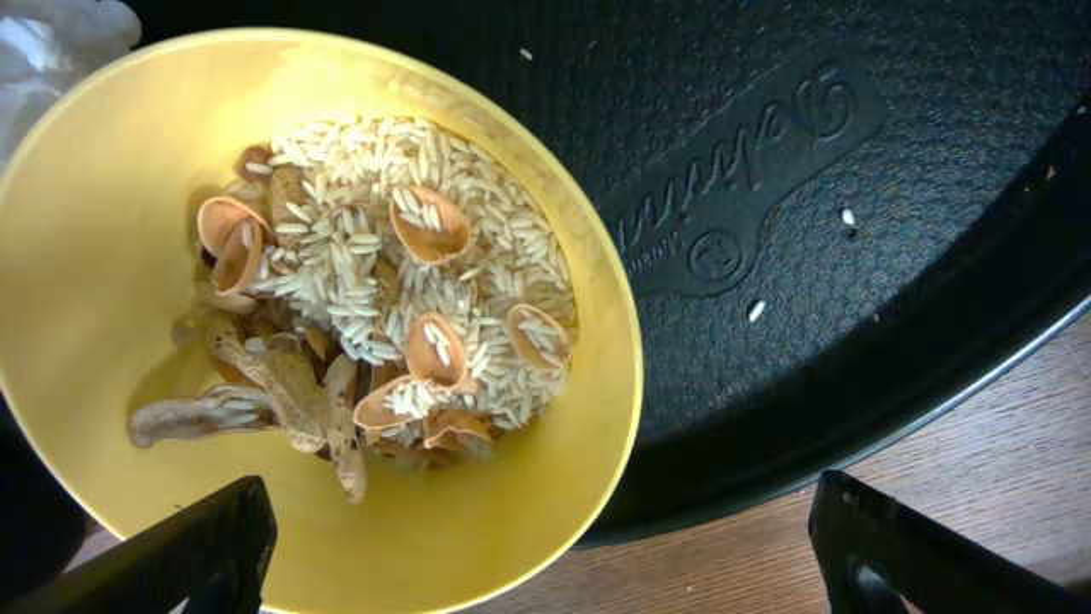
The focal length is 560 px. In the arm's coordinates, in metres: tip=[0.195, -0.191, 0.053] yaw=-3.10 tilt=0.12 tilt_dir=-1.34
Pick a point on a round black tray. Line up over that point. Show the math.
Round black tray: at (853, 224)
Where the gripper would land: (546, 394)
Gap right in the picture ≈ 0.077 m
Gap up in the picture ≈ 0.039 m
Picture right, in the arm's axes = (cos(yaw), sin(yaw)) = (cos(-3.10), sin(-3.10)) = (-0.999, -0.042)
Picture up, in the arm's axes = (-sin(yaw), cos(yaw)) = (0.042, -0.999)
Move = gap right × picture right + gap up × picture up = 0.077 × (-0.999, -0.042) + 0.039 × (0.042, -0.999) = (-0.075, -0.042) m
New position = tip + move = (0.195, -0.191) + (-0.075, -0.042) = (0.120, -0.233) m
Distance to move = √((-0.075)² + (-0.042)²) = 0.086 m
Already lined up (within 0.02 m)? 0.086 ≥ 0.02, so no
